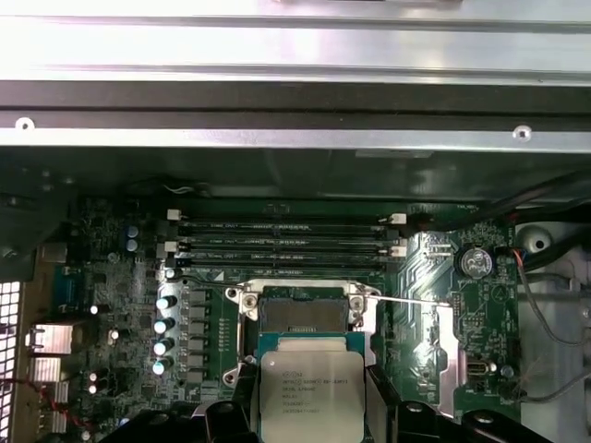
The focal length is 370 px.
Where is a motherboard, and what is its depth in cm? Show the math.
Location: (159, 271)
Endpoints: (92, 319), (515, 297)
Size in the image = √((515 - 92)² + (319 - 297)²) = 424 px
Physical size ≈ 28.1 cm
Depth = focal length · physical size / size in the image = 370 · 28.1 / 424 = 24.5 cm
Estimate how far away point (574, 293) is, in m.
0.256
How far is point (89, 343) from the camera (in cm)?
23.3
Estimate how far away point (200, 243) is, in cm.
24.3
